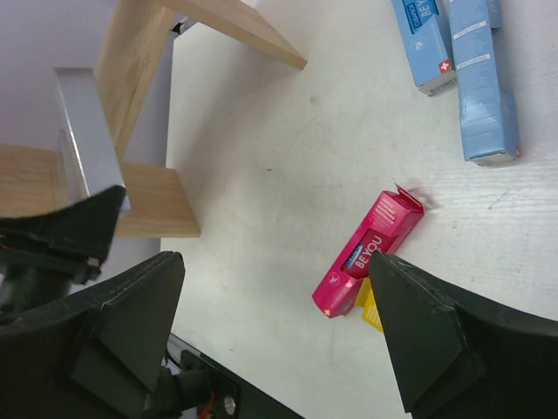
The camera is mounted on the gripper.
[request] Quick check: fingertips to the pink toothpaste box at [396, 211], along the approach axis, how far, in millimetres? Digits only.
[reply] 141
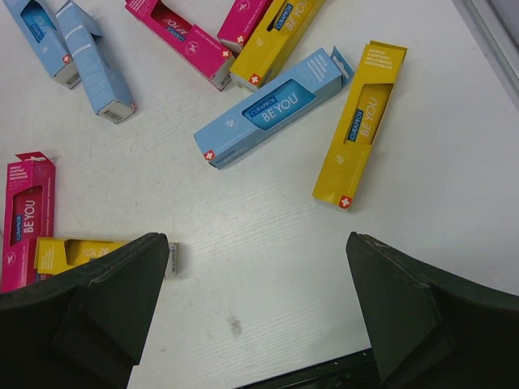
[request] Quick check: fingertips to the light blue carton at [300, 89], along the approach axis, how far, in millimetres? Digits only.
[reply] 202
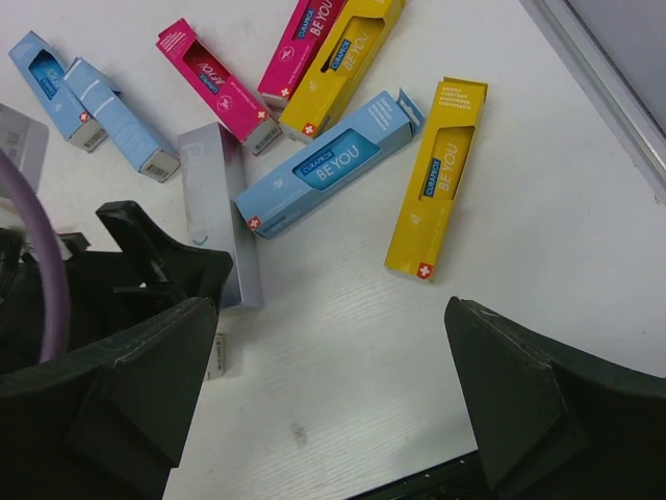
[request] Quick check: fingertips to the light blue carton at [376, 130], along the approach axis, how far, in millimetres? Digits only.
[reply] 203
